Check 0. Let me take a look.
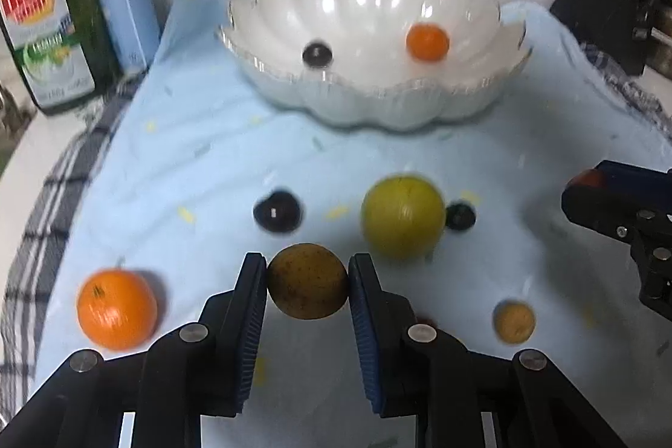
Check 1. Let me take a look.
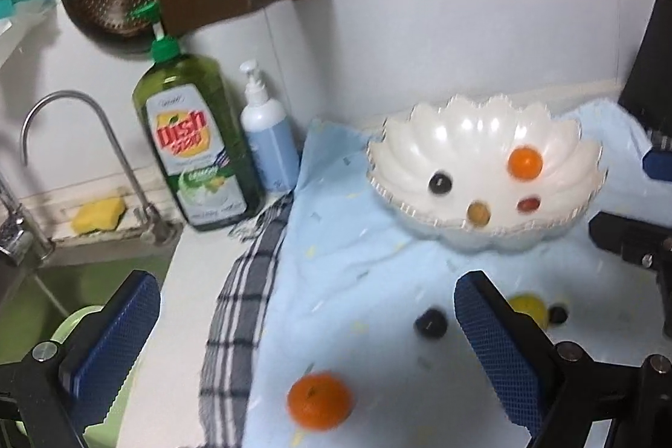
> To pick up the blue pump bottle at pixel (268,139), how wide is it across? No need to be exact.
~6 cm
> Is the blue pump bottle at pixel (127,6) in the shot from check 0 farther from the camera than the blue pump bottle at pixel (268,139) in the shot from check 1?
no
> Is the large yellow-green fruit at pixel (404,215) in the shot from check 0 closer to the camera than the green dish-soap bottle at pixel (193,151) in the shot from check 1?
yes
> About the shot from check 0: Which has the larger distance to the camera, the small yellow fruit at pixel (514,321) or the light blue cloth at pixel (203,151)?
the light blue cloth
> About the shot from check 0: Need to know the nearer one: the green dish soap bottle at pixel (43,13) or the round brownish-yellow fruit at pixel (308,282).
the round brownish-yellow fruit
